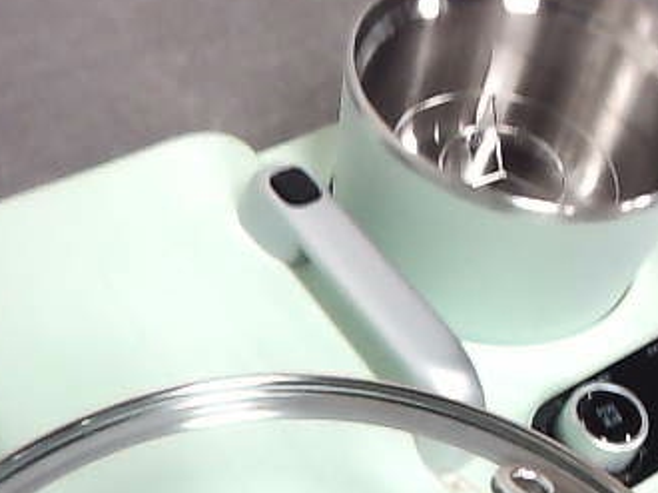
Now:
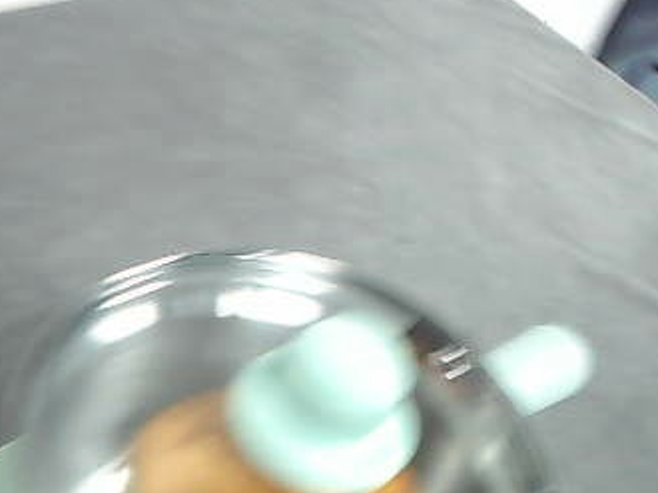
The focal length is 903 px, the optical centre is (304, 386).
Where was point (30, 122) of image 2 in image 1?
out of view
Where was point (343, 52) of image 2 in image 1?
out of view
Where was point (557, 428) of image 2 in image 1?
out of view
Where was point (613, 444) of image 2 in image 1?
out of view
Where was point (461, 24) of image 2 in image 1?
out of view
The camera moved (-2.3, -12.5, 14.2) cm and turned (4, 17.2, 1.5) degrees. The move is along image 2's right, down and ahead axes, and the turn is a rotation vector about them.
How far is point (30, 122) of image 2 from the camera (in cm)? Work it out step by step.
In image 1: out of view, so can't triangulate
Estimated depth ≈ 53.2 cm
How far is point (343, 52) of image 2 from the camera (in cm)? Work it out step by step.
In image 1: out of view, so can't triangulate
Estimated depth ≈ 69.4 cm
